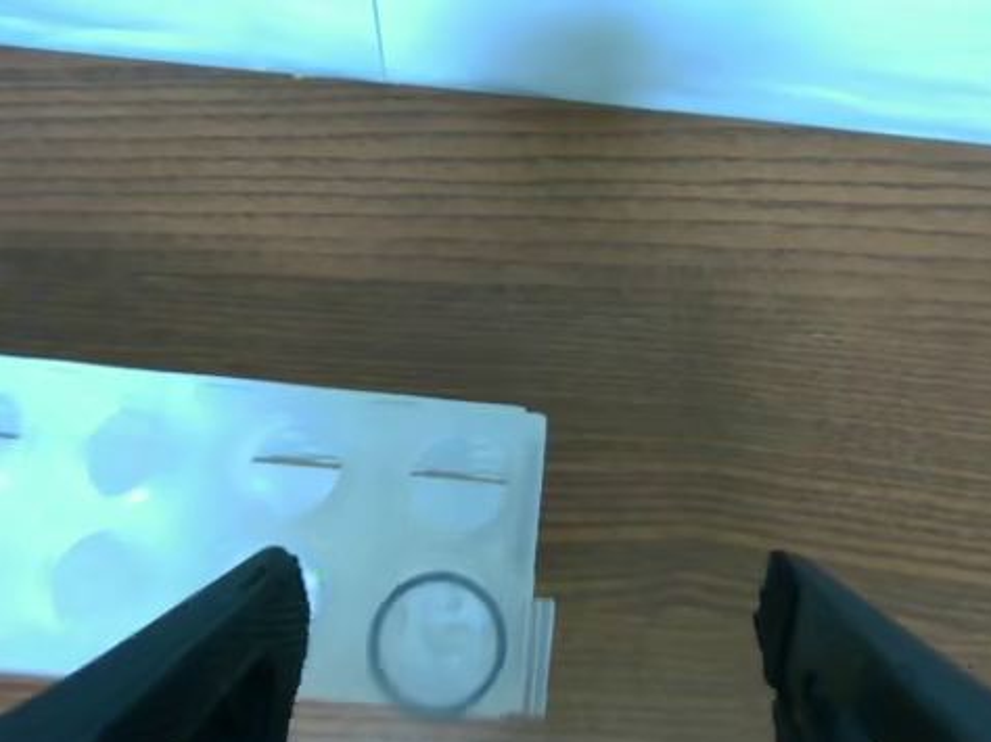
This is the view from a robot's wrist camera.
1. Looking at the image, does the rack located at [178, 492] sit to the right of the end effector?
No
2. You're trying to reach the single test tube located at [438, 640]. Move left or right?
Left, as far as I can tell.
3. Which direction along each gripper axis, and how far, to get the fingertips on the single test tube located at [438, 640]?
It's 0.7 inches left, 1.1 inches down and 0.6 inches forward.
